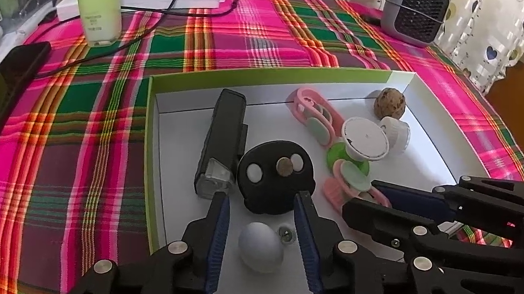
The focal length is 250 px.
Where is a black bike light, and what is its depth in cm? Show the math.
Pixel: (220, 139)
Opposite edges: (204, 140), (244, 151)
Size in the image = √((244 − 204)² + (151 − 140)²) = 41 px
Physical size ≈ 2.3 cm
Distance = focal length × physical size ÷ size in the image = 250 × 2.3 ÷ 41 = 14.0 cm
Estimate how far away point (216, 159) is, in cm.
12.6
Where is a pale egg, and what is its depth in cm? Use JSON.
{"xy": [260, 246], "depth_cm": 10.5}
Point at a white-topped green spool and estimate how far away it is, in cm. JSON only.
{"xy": [364, 139], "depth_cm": 14.7}
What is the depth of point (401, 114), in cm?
19.8
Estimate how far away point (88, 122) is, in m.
0.160
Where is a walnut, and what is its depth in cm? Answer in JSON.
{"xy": [390, 102], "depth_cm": 19.5}
